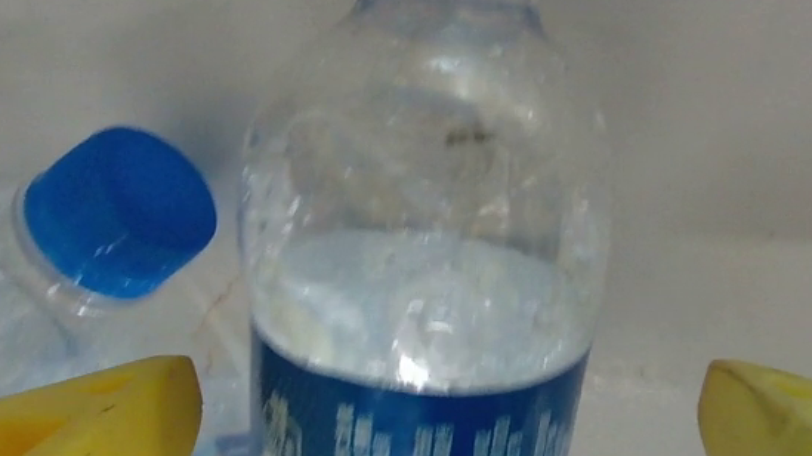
Hey, how wide's the blue cap @ column 122, row 212? No need to be exact.
Answer: 3 centimeters.
The blue cap @ column 122, row 212 — depth? No need to be exact.
Answer: 10 centimeters.
